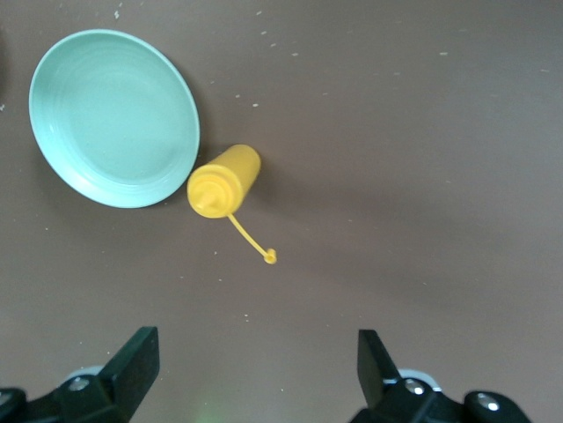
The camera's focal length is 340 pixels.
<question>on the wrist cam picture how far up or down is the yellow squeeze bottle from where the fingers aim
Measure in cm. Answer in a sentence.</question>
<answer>Nudge it 6.9 centimetres up.</answer>
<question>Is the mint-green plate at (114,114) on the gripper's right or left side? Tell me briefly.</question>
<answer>Left, no doubt.</answer>
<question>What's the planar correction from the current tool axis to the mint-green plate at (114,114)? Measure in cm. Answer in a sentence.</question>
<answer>Move 18.9 centimetres left and 14.9 centimetres up.</answer>
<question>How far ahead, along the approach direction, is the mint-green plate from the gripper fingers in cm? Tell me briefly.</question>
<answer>Looks like 26.3 centimetres.</answer>
